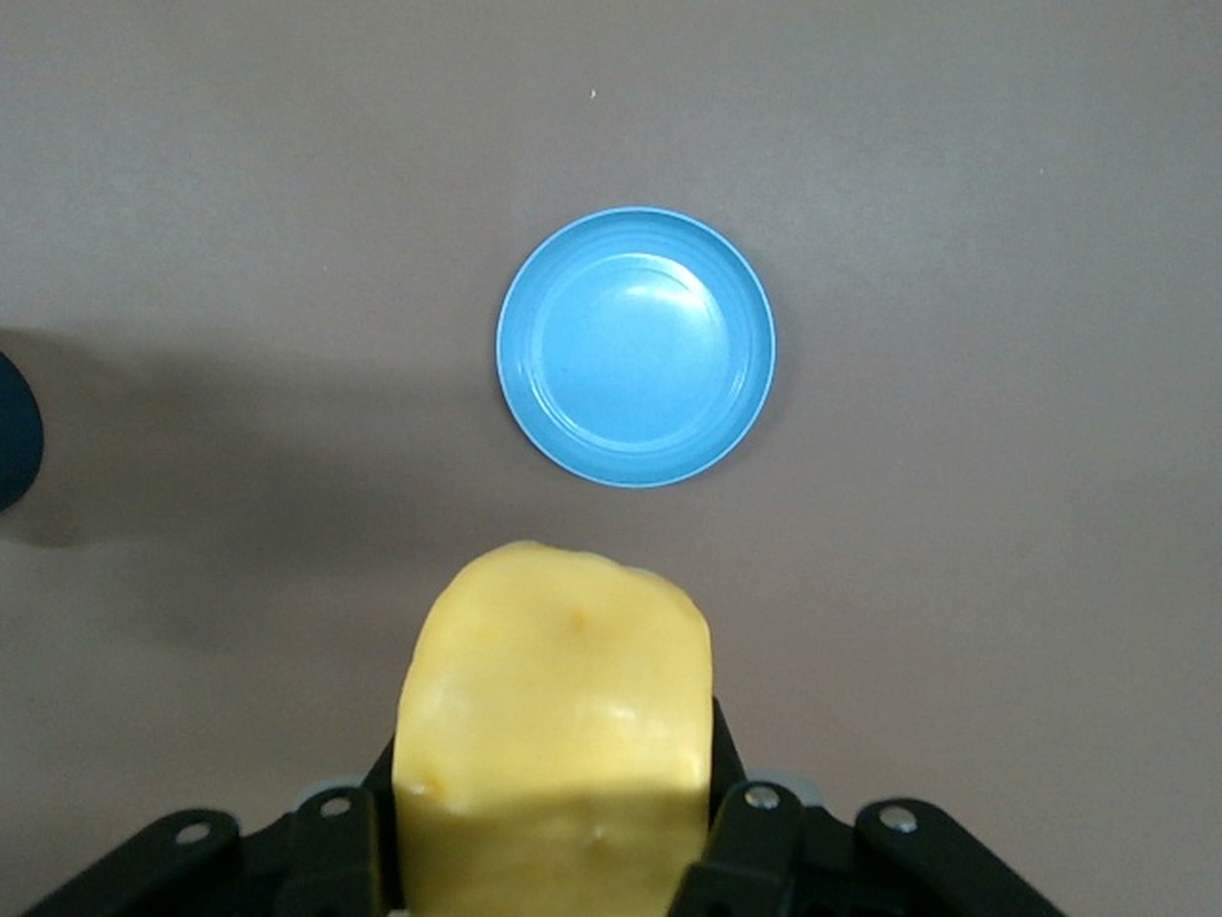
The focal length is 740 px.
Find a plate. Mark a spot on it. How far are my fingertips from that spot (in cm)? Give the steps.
Where the fingertips would meet: at (566, 730), depth ≈ 16.4 cm
Plate: at (634, 333), depth ≈ 53.7 cm
Ahead = object depth - fingertip depth = 53.7 - 16.4 = 37.3 cm
Right of the fingertips ≈ 2.5 cm
Down from the fingertips ≈ -15.3 cm
Total distance = √(ahead² + right² + down²) = √(37.3² + 2.5² + (-15.3)²) = 40.4 cm
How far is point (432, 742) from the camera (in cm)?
11.9
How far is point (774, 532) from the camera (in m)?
0.570
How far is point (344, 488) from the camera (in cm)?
57.8
